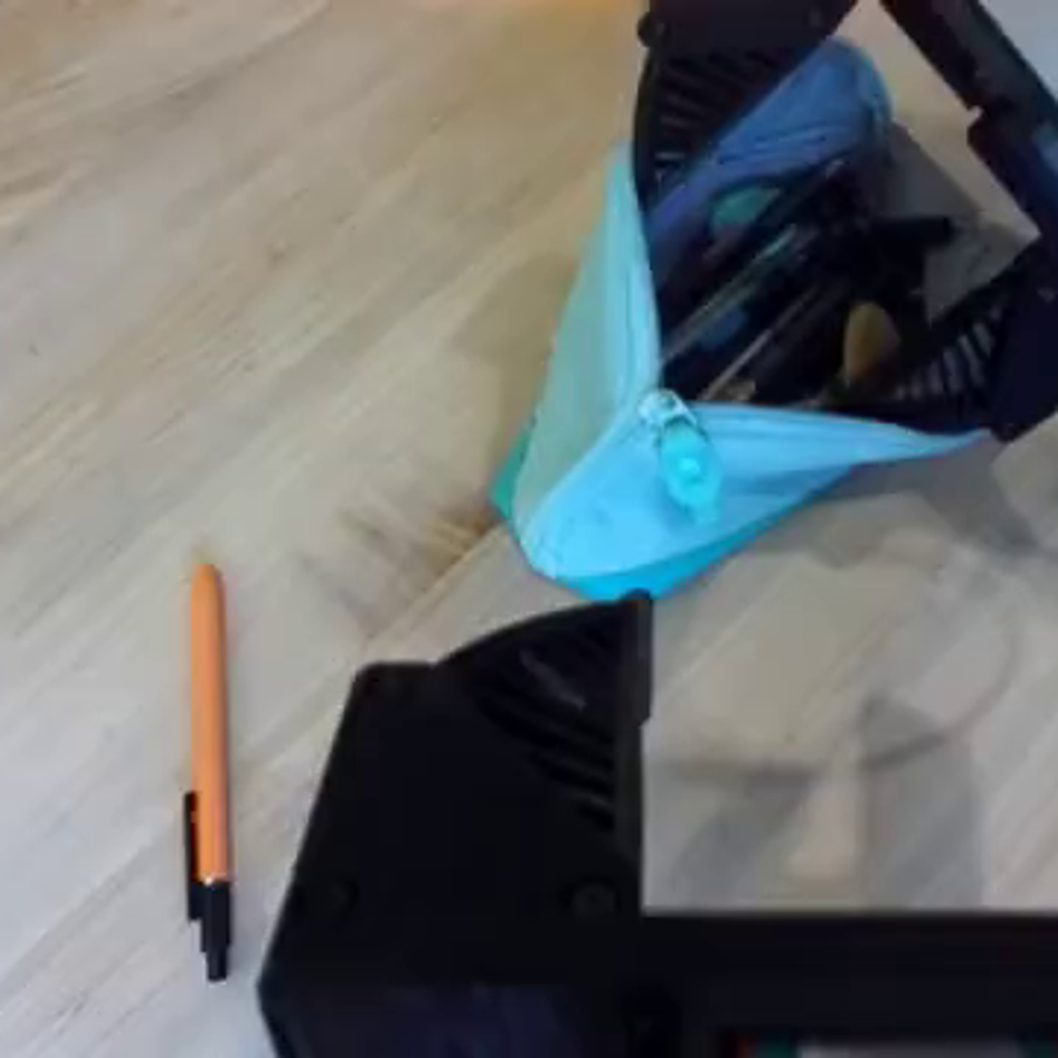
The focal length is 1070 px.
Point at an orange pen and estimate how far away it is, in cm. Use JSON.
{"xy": [207, 803], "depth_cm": 37.7}
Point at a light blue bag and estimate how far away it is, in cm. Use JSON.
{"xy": [645, 480], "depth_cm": 36.0}
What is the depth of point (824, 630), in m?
0.42
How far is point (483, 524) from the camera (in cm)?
42.2
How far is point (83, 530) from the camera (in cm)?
40.6
